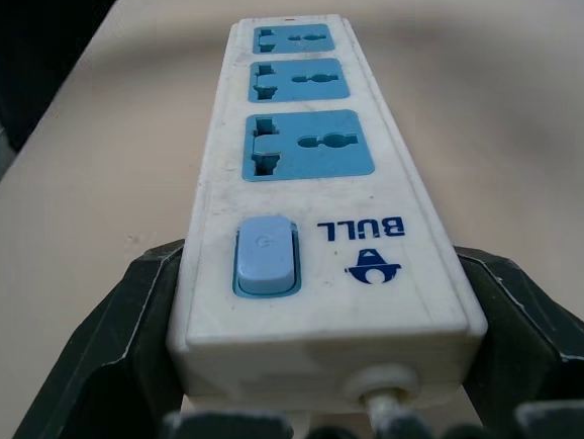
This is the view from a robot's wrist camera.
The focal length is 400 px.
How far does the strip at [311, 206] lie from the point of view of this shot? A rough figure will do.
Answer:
Approximately 87mm
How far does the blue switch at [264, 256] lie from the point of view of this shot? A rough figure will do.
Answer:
Approximately 73mm
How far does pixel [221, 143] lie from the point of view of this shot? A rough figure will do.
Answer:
Approximately 108mm
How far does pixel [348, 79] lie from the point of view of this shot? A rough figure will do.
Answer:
Approximately 136mm
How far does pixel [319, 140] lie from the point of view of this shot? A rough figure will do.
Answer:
Approximately 108mm
